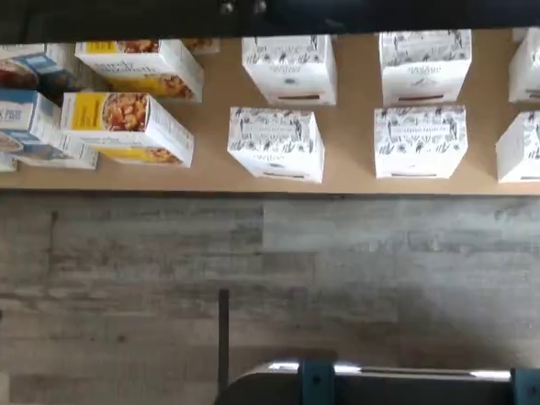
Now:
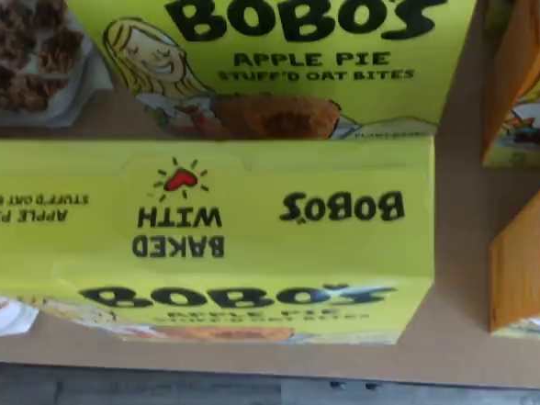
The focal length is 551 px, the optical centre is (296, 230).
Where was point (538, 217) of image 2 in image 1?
out of view
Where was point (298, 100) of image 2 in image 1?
out of view
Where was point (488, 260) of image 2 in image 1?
out of view
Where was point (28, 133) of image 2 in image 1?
out of view
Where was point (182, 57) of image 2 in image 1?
out of view
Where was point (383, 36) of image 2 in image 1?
out of view
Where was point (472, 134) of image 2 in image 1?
out of view
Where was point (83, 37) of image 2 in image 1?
out of view
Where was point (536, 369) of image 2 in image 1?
out of view
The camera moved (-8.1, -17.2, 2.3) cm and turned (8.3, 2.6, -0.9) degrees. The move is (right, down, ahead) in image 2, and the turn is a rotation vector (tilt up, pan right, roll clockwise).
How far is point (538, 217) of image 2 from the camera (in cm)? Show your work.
In image 1: out of view, so can't triangulate
Estimated depth ~ 22.1 cm
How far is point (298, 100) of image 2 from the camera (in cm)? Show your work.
In image 1: out of view, so can't triangulate
Estimated depth ~ 26.3 cm
